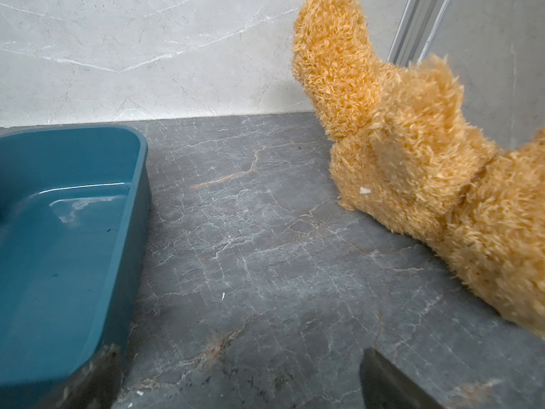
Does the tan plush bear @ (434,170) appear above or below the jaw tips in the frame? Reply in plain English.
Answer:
The tan plush bear @ (434,170) appears above the jaw tips in the frame.
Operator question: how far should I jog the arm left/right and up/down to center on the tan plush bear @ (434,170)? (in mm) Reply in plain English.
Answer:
114 mm to the right and 47 mm up in the gripper frame.
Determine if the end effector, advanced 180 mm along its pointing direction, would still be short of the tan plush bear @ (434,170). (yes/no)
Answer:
no
